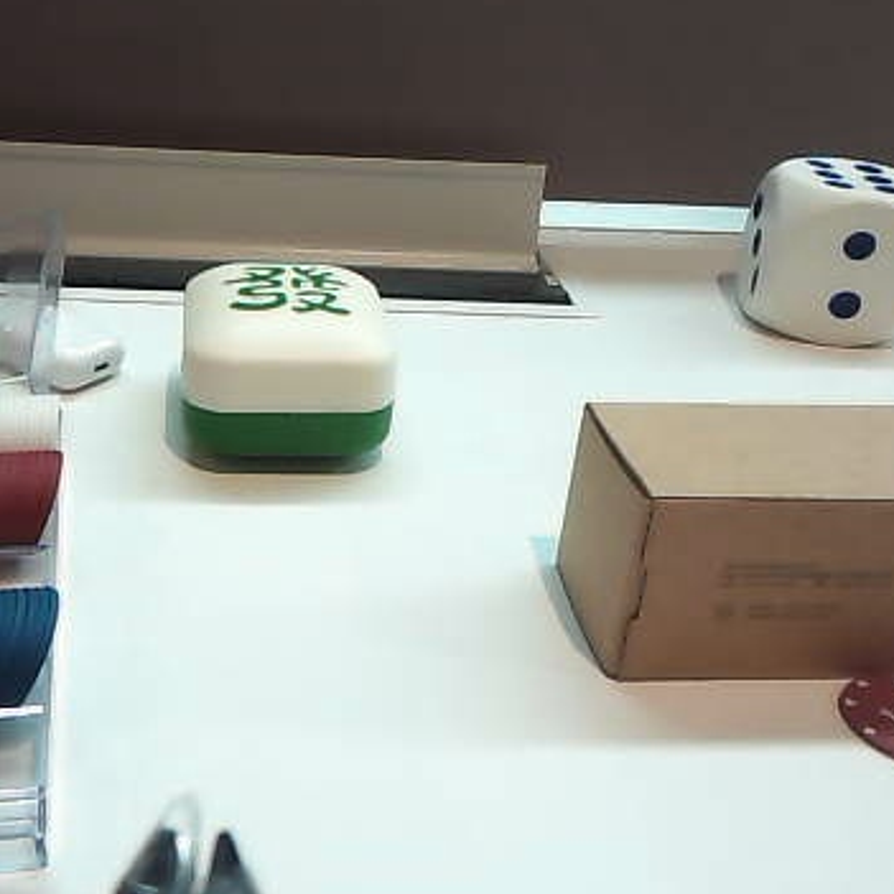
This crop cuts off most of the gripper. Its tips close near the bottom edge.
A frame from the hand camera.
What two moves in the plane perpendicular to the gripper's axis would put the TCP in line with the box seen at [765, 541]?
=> To line the gripper up with the box seen at [765, 541] in its own frame, it should move 146 millimeters right and 122 millimeters down.
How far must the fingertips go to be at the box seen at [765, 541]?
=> The fingertips are 293 millimeters from the box seen at [765, 541].
